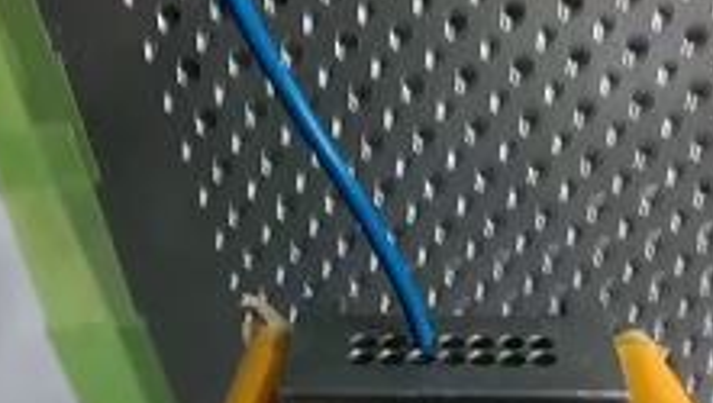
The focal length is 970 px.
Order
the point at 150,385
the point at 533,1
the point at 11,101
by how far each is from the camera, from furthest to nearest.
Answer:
the point at 150,385
the point at 11,101
the point at 533,1

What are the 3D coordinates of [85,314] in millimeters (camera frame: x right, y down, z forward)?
(-114, 48, 422)

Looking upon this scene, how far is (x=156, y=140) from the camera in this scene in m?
0.375

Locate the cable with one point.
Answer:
(285, 88)

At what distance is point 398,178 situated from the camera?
0.369 m

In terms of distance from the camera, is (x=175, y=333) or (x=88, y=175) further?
(x=175, y=333)

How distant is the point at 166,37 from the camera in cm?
35.3

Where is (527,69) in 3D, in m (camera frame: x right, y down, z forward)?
(0.060, -0.047, 0.339)

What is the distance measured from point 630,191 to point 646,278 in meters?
0.037

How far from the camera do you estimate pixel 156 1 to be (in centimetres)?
34.6

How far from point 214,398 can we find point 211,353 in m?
0.025

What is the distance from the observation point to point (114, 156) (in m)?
0.381

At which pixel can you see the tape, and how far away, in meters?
[27, 175], 0.390 meters

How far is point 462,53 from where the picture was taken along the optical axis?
33.7cm

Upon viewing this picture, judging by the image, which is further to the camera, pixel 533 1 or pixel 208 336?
pixel 208 336

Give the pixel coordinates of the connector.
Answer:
(453,388)

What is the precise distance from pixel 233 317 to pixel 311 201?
6.8 centimetres

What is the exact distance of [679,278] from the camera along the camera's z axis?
0.356m

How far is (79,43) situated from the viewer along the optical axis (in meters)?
0.359

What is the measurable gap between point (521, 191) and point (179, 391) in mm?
181
